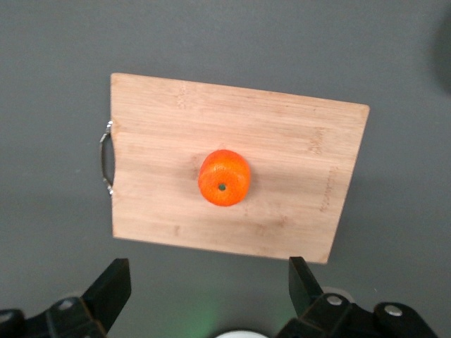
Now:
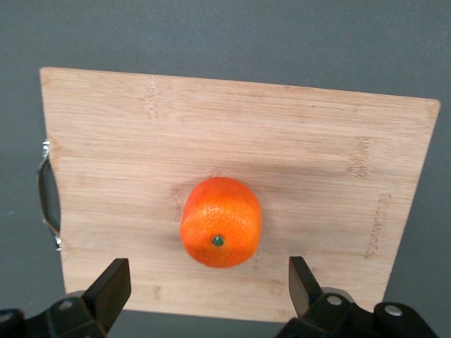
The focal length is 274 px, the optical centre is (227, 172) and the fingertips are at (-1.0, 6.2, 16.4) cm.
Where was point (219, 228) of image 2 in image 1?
[223, 179]
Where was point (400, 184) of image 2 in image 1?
[344, 160]
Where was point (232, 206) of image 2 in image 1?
[232, 165]
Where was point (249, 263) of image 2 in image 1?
[241, 210]
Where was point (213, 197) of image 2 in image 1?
[220, 159]
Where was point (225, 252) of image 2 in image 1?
[226, 194]
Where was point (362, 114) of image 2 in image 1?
[319, 112]
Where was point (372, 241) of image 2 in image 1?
[325, 199]
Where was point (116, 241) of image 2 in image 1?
[151, 192]
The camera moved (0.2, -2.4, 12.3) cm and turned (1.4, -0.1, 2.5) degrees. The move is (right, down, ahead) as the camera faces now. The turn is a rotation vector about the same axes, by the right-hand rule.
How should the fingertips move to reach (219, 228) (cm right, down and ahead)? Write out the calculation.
Same point in image 1: (223, 179)
Lens distortion: small
Without the rotation = (223, 179) rotated by (-1.4, 0.1, -2.5) degrees = (224, 186)
Shift in y = 186 − 228 = -42 px
Pixels from centre = 186 − 172 = 14 px
Depth = (focal length × move down − pixels from centre × move ahead) ÷ shift = (274 × (-2.4) − 14 × 12.3) ÷ (-42) = (-657.6 − 172.2) ÷ (-42) = -829.8 ÷ (-42) = 19.8 cm
Right of the camera = (x − centre x) × depth ÷ focal length = (219 − 227) × 19.8 ÷ 274 = -0.6 cm
Down from the camera = (y − centre y) × depth ÷ focal length = (228 − 172) × 19.8 ÷ 274 = 4.0 cm
From the fingertips = (right, down, depth) − fingertips = (-0.6, 4.0, 19.8) − (-1.0, 6.2, 16.4) = (0.4, -2.2, 3.4) cm
Between the fingers? no
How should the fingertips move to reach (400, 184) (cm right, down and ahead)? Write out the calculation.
Same point in image 1: (344, 160)
Lens distortion: small
Without the rotation = (344, 160) rotated by (-1.4, 0.1, -2.5) degrees = (344, 162)
Shift in x = 344 − 400 = -56 px
Pixels from centre = 344 − 227 = 117 px
Depth = (focal length × move right − pixels from centre × move ahead) ÷ shift = (274 × 0.2 − 117 × 12.3) ÷ (-56) = (54.8 − 1439.1) ÷ (-56) = -1384.3 ÷ (-56) = 24.7 cm
Right of the camera = (x − centre x) × depth ÷ focal length = (400 − 227) × 24.7 ÷ 274 = 15.6 cm
Down from the camera = (y − centre y) × depth ÷ focal length = (184 − 172) × 24.7 ÷ 274 = 1.1 cm
From the fingertips = (right, down, depth) − fingertips = (15.6, 1.1, 24.7) − (-1.0, 6.2, 16.4) = (16.6, -5.1, 8.3) cm
Between the fingers? no
